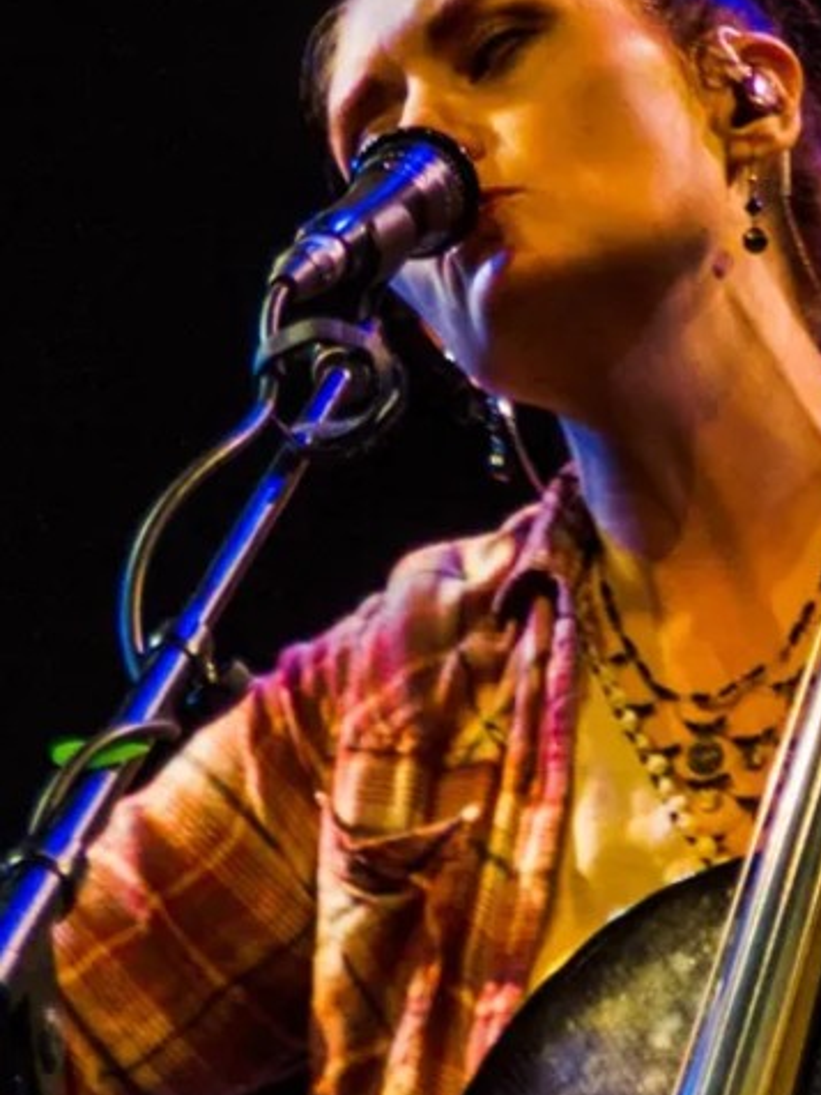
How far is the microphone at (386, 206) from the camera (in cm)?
336.8
